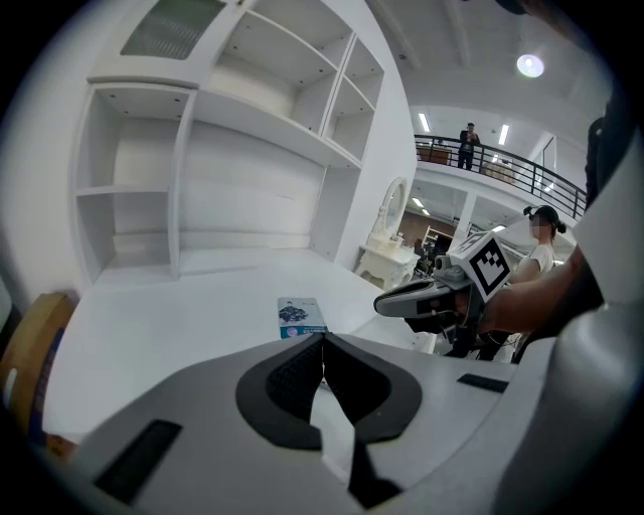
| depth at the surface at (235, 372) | 5 centimetres. |
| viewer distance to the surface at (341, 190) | 76 centimetres. |
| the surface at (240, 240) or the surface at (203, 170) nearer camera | The surface at (203, 170). |
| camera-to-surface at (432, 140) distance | 290 centimetres. |
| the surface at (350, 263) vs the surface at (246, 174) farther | The surface at (350, 263). |
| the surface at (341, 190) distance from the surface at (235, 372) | 83 centimetres. |
